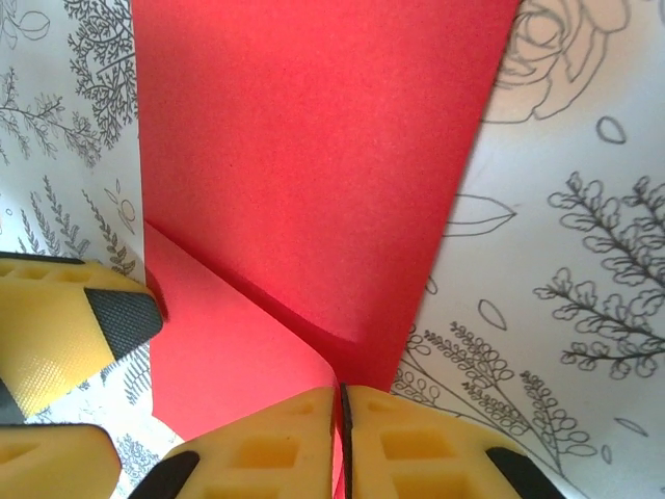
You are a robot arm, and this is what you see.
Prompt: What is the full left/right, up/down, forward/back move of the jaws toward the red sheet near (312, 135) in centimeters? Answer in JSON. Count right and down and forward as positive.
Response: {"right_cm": -0.6, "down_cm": -5.7, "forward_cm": 1.9}

